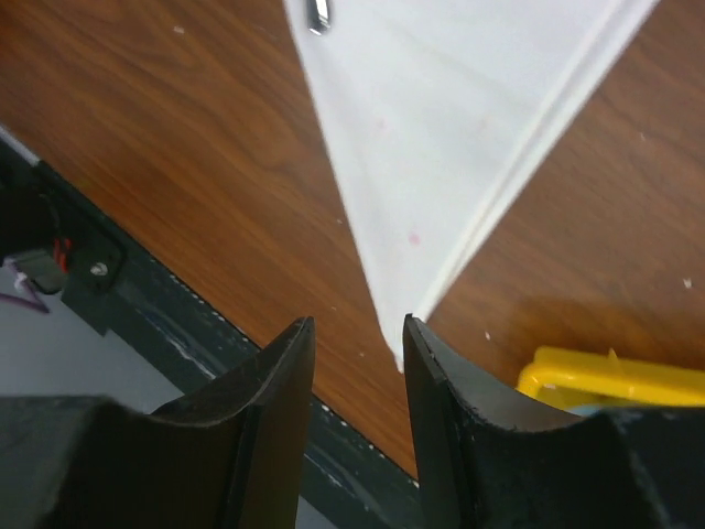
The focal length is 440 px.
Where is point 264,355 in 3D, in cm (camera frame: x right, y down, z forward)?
(-2.3, 2.0, 10.5)

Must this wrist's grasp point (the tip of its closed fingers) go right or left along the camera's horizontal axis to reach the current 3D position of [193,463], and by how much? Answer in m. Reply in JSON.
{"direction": "left", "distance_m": 0.018}

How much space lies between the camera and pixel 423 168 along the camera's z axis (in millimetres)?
323

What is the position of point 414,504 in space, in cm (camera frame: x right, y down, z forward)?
(5.3, 22.9, 42.3)

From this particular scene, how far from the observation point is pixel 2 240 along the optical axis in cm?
37.9

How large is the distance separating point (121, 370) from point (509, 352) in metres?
0.42

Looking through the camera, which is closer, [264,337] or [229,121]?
[229,121]

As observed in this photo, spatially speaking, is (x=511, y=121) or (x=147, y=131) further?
(x=147, y=131)

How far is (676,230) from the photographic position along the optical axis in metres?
0.29

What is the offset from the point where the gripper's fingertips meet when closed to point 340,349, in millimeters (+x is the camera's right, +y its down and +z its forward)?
(-17, 54, 248)

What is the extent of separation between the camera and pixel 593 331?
323 millimetres

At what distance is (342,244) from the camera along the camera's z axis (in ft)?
1.20

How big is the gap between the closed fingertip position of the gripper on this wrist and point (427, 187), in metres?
0.20

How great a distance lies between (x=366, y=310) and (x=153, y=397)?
0.28m

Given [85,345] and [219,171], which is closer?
[219,171]

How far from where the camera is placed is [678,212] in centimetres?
28.3

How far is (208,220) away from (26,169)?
0.707 feet

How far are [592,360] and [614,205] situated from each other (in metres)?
0.11

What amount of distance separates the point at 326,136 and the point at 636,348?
0.28 meters

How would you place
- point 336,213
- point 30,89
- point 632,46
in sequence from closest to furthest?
1. point 632,46
2. point 336,213
3. point 30,89

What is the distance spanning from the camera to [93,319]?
0.48 m

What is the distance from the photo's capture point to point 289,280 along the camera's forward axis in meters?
0.39

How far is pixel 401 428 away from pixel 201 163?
302mm

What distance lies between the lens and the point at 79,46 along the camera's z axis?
383mm

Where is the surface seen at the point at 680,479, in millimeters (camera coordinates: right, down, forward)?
(22, 15, 30)

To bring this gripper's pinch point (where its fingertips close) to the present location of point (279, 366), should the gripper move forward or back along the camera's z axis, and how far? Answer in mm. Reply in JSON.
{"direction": "back", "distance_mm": 53}

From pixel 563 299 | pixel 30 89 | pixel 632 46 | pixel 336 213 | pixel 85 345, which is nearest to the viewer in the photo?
pixel 632 46
